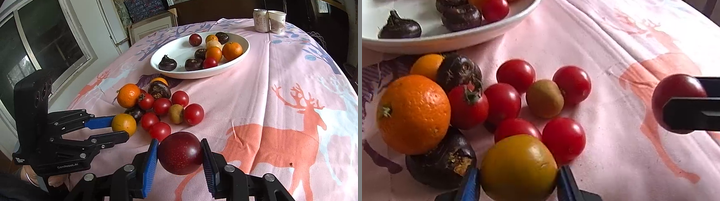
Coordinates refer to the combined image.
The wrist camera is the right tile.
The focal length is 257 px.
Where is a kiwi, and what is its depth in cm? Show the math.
Position in the image: (544, 99)
Edge pixels: (528, 107), (561, 92)
Size in the image = √((561 - 528)² + (107 - 92)²) = 36 px
Actual size ≈ 2.6 cm
Distance from the camera = focal length × actual size / size in the image = 257 × 2.6 / 36 = 18.6 cm
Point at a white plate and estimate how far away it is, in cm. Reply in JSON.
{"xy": [363, 11], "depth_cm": 27.8}
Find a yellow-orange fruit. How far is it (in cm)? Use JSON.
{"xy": [518, 170], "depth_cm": 10.8}
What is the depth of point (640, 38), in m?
0.284
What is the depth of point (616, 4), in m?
0.341
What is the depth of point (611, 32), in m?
0.286
